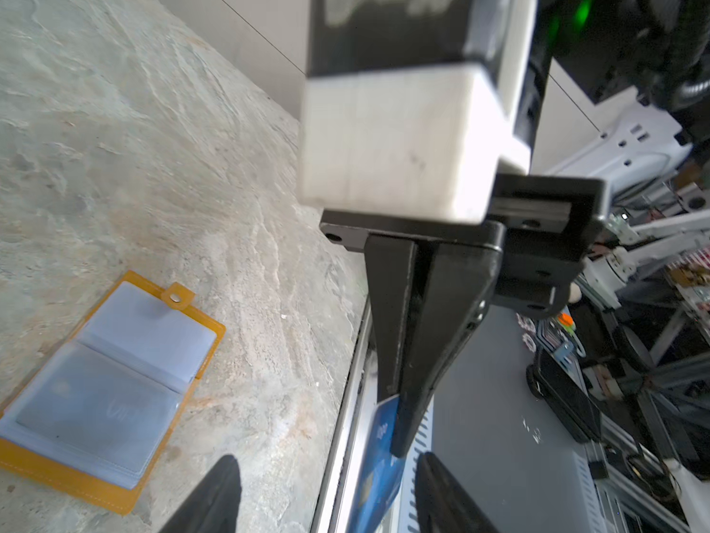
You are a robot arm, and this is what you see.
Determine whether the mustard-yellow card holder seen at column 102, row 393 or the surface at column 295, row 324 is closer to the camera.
The mustard-yellow card holder seen at column 102, row 393 is the nearer one.
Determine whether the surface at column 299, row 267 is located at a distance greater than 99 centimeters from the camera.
No.
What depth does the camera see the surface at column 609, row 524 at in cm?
I'd estimate 56.1 centimeters.
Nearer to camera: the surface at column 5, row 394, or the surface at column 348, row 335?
The surface at column 5, row 394, by the look of it.
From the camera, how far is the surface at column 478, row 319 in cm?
12.5 centimeters, roughly.
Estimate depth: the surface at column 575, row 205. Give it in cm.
Estimated at 11.5 centimeters.
